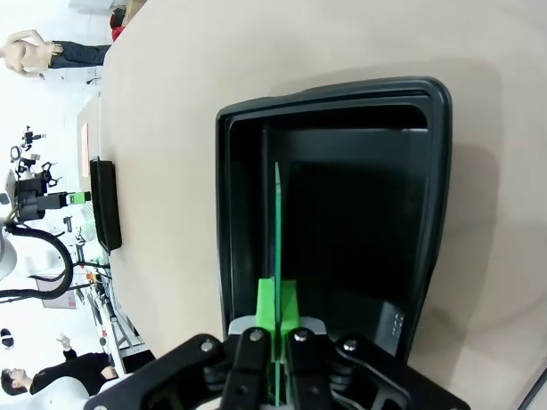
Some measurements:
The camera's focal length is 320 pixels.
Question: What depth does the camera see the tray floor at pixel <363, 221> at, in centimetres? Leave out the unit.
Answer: 15.3

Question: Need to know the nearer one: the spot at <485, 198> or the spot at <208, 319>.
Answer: spot at <485, 198>

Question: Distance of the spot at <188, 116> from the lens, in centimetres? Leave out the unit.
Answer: 28.9

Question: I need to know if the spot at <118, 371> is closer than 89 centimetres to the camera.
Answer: No.

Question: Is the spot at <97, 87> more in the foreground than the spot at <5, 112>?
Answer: No.

